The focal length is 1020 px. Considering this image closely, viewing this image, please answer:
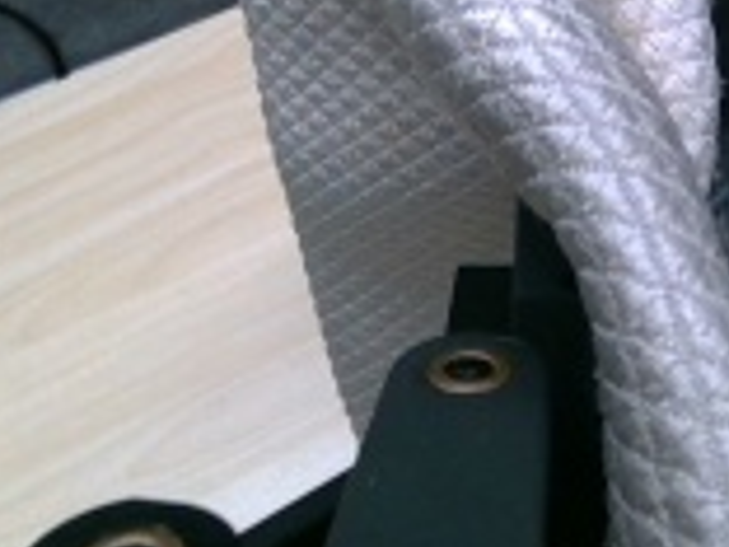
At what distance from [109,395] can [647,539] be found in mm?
322

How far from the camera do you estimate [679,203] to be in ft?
0.24

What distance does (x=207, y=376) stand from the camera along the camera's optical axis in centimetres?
36.8

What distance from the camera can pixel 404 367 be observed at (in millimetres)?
78

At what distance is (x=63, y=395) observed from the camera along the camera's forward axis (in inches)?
14.81

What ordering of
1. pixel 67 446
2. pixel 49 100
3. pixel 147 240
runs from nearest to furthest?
pixel 67 446 < pixel 147 240 < pixel 49 100

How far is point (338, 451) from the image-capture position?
1.132 ft

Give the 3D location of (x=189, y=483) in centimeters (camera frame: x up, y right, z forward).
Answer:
(-6.7, -5.4, 35.0)

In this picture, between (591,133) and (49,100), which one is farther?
(49,100)

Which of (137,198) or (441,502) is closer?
(441,502)

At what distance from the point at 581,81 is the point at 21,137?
0.40 m

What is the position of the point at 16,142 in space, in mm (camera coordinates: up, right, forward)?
(54, -138, 439)

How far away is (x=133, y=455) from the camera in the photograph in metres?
0.36

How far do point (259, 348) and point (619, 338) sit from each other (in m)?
0.30

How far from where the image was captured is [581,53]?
0.253 feet

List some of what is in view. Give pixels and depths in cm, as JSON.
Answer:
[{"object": "white cloth", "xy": [483, 2], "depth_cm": 7.8}]

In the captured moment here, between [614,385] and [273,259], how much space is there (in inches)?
12.46

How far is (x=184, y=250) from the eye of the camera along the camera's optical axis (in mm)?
396
